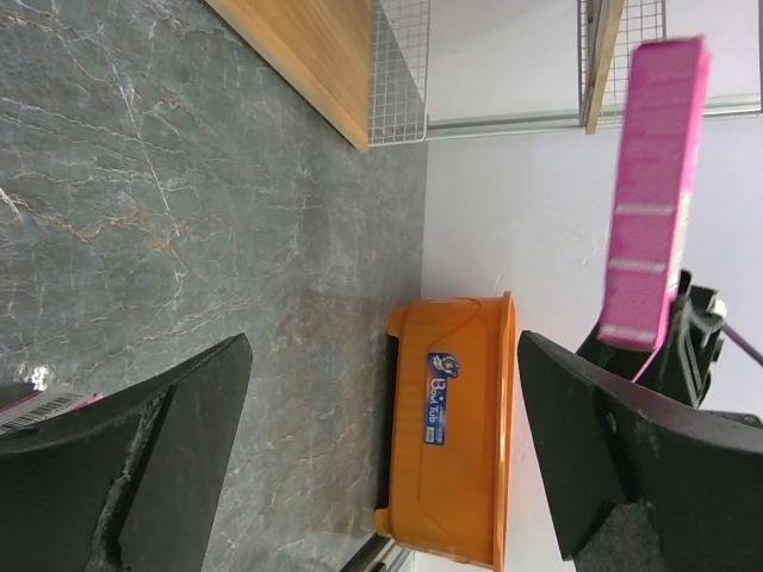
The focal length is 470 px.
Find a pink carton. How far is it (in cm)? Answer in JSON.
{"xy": [669, 70], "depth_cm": 23.5}
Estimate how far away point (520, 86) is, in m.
0.789
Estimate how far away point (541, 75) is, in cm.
75.6
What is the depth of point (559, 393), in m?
0.114
